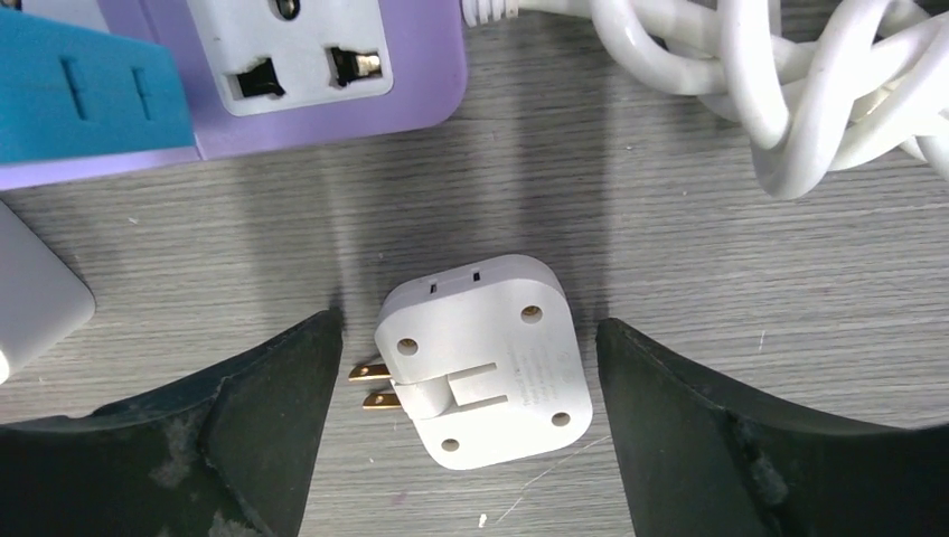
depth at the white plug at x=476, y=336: 5.3 inches
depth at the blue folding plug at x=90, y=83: 2.5 inches
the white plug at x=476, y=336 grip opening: 2.2 inches
